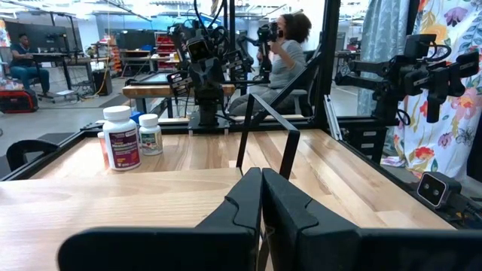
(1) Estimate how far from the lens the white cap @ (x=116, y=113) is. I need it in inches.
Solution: around 19.0 in
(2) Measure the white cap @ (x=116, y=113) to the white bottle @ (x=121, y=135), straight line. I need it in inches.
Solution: around 1.8 in
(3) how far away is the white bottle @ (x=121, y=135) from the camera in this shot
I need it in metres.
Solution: around 0.491 m
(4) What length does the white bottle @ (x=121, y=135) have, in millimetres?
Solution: around 132 mm
